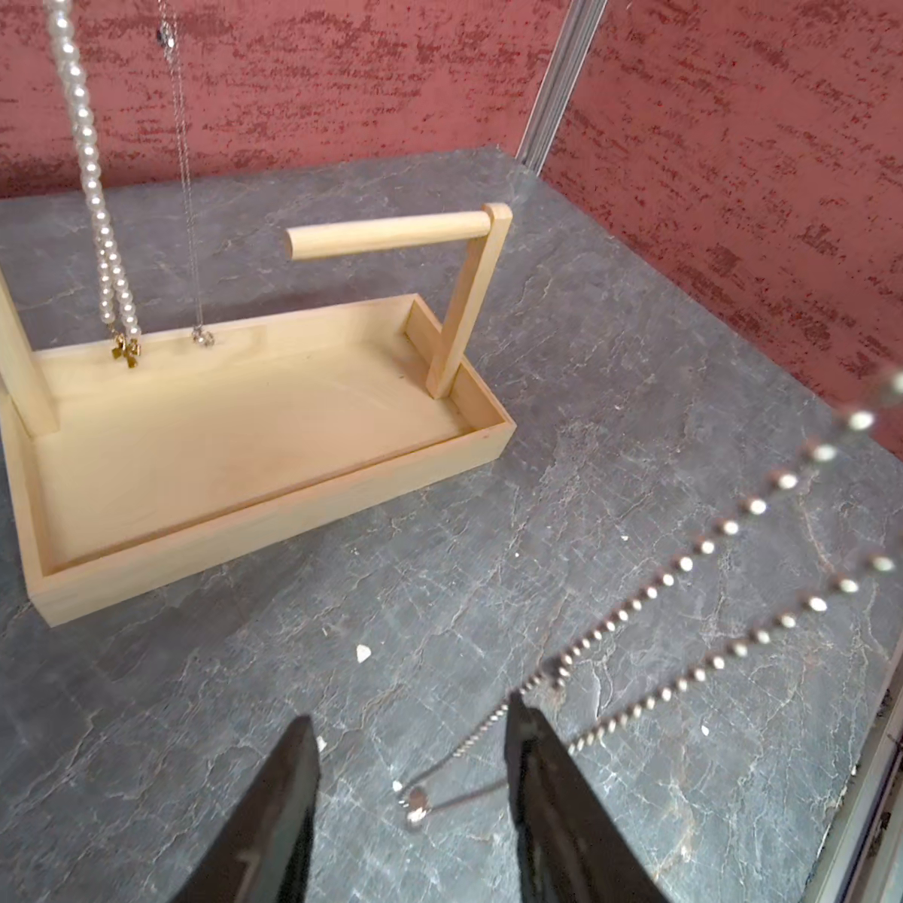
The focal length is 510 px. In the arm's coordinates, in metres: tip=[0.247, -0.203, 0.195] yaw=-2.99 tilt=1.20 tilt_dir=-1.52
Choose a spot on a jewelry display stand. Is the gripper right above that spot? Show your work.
Jewelry display stand: at (178, 462)
Going straight down, the gripper lands at: (315, 845)
Gap right in the image ≈ -0.112 m
Gap up in the image ≈ 0.184 m
Image right, in the arm's axes = (cos(yaw), sin(yaw)) = (cos(-2.99), sin(-2.99)) = (-0.989, -0.151)
Image up, in the arm's axes = (-sin(yaw), cos(yaw)) = (0.151, -0.989)
Move = gap right * image right + gap up * image up = -0.112 * (-0.989, -0.151) + 0.184 * (0.151, -0.989) = (0.139, -0.165) m
Target = tip + move = (0.247, -0.203) + (0.139, -0.165) = (0.386, -0.368) m
Distance to move = sqrt(0.139^2 + (-0.165)^2) = 0.216 m
Lined up (within 0.02 m)? 0.216 >= 0.02, so no
